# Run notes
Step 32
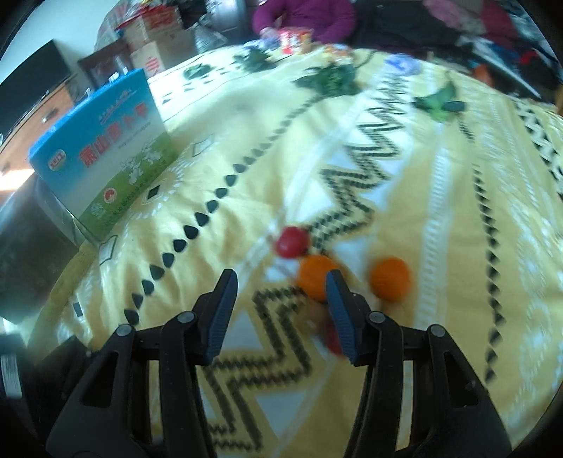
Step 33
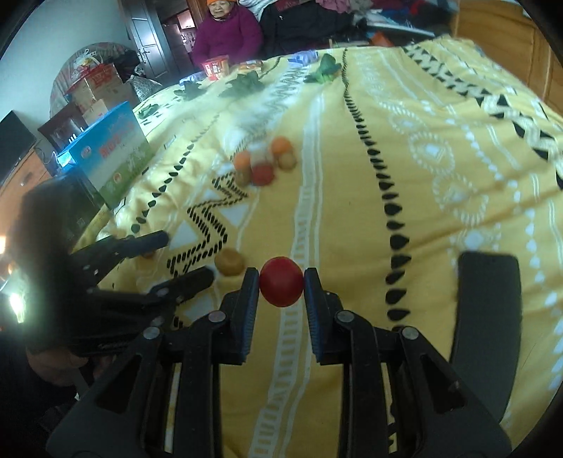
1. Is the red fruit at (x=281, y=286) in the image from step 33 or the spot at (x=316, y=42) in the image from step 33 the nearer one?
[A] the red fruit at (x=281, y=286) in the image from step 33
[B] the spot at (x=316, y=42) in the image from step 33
[A] the red fruit at (x=281, y=286) in the image from step 33
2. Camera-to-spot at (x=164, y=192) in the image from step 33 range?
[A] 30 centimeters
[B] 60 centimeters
[A] 30 centimeters
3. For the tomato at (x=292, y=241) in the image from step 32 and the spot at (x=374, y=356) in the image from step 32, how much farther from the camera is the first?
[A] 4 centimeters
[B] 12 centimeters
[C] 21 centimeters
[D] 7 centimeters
[B] 12 centimeters
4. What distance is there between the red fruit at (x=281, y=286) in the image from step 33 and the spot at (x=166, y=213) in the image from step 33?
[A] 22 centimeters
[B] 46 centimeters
[A] 22 centimeters
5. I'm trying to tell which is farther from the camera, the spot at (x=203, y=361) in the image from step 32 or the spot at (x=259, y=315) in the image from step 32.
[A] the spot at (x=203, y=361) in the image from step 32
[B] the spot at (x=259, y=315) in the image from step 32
[B] the spot at (x=259, y=315) in the image from step 32
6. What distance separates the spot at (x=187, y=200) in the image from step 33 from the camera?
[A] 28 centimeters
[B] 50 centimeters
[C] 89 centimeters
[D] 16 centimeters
[A] 28 centimeters
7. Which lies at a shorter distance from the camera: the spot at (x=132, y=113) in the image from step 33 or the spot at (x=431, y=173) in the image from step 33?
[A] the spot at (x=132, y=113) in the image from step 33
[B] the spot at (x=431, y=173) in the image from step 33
[B] the spot at (x=431, y=173) in the image from step 33
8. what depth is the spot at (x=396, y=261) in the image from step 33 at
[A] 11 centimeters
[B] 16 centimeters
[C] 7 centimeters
[B] 16 centimeters
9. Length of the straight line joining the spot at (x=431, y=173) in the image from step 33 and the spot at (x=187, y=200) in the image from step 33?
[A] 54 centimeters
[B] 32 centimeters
[B] 32 centimeters
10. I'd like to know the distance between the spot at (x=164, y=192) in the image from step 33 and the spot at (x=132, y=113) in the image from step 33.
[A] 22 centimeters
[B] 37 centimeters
[A] 22 centimeters
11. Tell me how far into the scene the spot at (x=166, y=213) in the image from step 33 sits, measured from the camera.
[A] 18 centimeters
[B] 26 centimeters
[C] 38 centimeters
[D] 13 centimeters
[B] 26 centimeters
